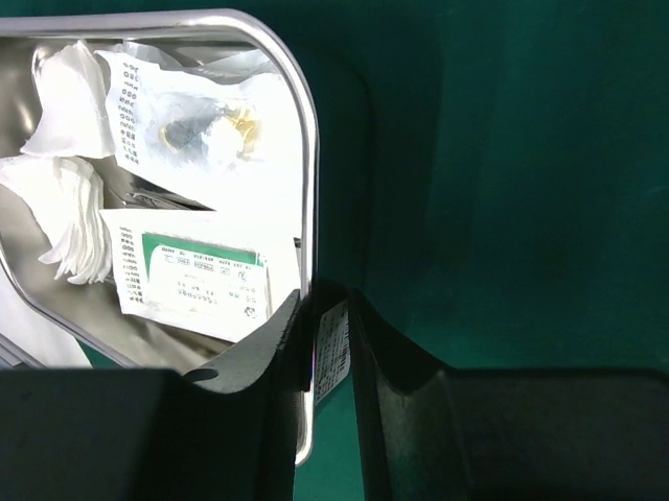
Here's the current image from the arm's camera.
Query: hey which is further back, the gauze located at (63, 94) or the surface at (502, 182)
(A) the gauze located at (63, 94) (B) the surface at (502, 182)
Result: (A) the gauze located at (63, 94)
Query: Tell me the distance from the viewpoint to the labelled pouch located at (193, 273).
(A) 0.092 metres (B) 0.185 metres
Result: (B) 0.185 metres
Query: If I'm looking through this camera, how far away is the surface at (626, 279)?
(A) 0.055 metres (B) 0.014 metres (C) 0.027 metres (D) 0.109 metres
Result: (D) 0.109 metres
